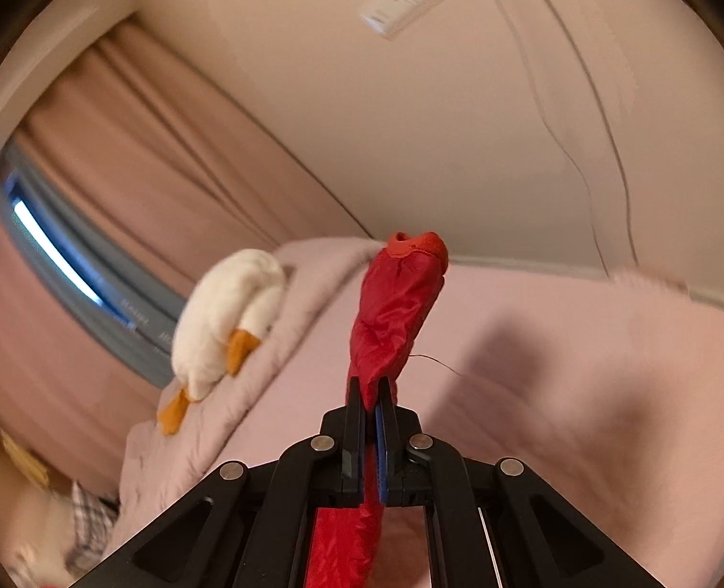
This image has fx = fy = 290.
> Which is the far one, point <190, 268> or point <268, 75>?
point <190, 268>
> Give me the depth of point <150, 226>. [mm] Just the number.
1021
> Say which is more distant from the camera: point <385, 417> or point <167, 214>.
point <167, 214>
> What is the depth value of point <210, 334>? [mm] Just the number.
680
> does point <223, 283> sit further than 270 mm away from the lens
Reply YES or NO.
YES
